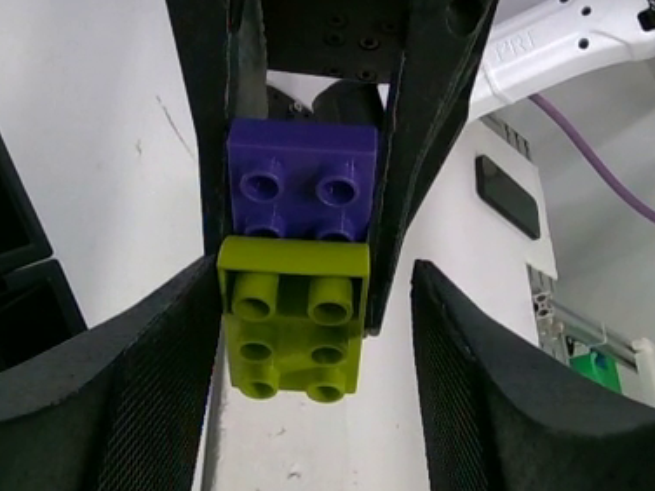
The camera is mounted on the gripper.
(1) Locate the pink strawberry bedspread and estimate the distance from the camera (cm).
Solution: Not in frame
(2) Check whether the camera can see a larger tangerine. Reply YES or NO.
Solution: NO
